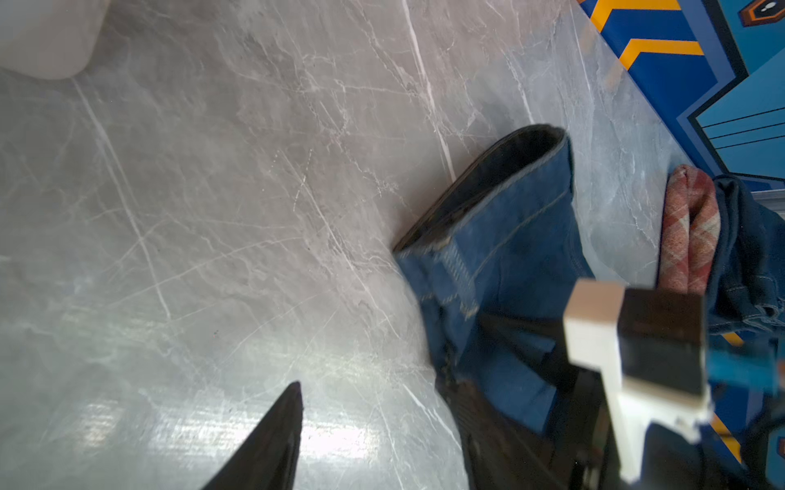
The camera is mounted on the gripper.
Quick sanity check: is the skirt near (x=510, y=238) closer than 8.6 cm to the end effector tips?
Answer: No
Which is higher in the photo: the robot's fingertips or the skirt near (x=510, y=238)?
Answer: The skirt near (x=510, y=238)
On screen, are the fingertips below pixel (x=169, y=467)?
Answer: No
